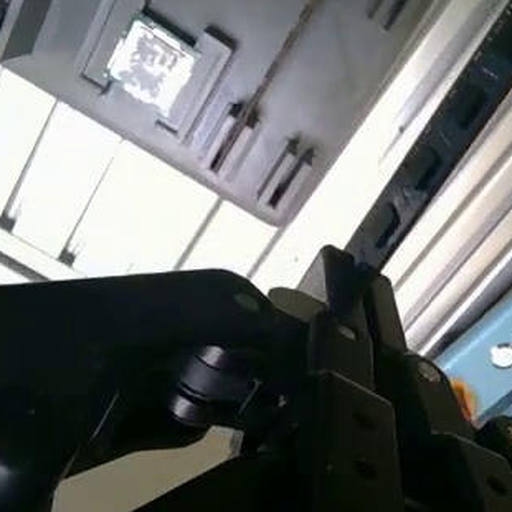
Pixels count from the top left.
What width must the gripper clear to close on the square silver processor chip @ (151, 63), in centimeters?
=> Around 3.6 cm, I'd say.
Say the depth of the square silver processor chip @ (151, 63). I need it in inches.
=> Approximately 12.8 in.
